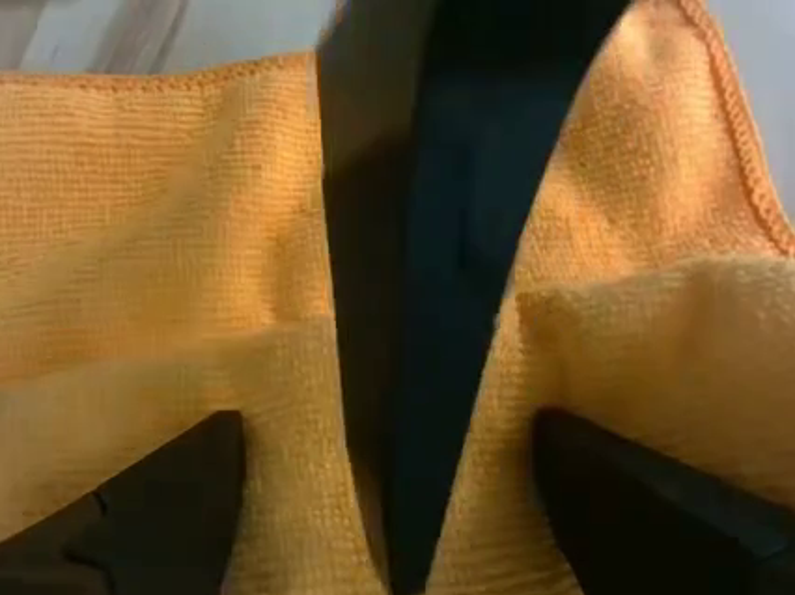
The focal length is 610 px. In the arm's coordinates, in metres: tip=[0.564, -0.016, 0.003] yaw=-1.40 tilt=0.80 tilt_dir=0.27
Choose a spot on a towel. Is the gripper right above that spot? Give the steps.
Towel: at (109, 308)
Where the gripper would land: (408, 441)
Gap right in the picture: about -0.063 m
Gap up in the picture: about 0.030 m
Picture right, in the arm's axes = (cos(yaw), sin(yaw)) = (cos(-1.40), sin(-1.40)) = (0.170, -0.985)
Picture up, in the arm's axes = (-sin(yaw), cos(yaw)) = (0.985, 0.170)
Move = gap right * picture right + gap up * picture up = -0.063 * (0.170, -0.985) + 0.030 * (0.985, 0.170) = (0.019, 0.067) m
New position = tip + move = (0.564, -0.016) + (0.019, 0.067) = (0.583, 0.051) m
Length of the move = sqrt(0.019^2 + 0.067^2) = 0.070 m
Lined up (within 0.02 m)? 0.070 >= 0.02, so no
